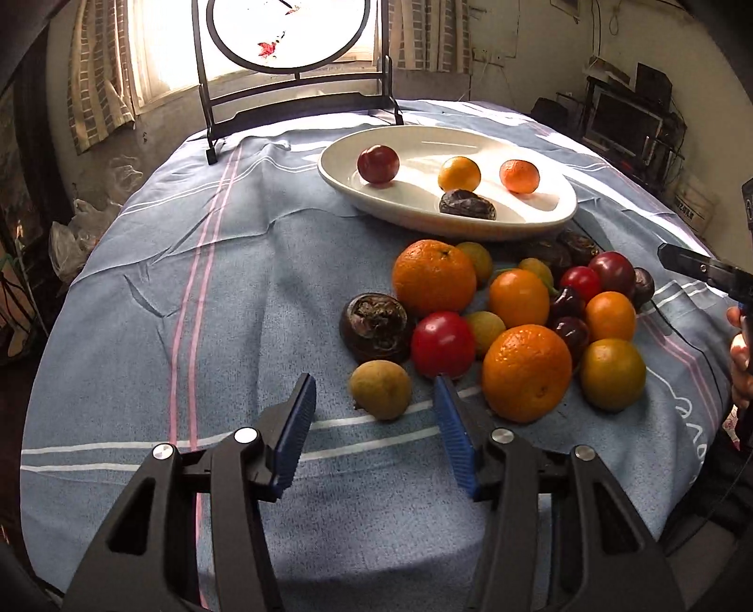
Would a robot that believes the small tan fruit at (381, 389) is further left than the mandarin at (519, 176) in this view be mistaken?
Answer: no
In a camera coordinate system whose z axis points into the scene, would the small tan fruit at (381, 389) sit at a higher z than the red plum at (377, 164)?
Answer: no
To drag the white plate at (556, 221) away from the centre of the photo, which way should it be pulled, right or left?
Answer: right
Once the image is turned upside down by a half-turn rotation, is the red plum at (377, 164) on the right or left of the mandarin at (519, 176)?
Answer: right
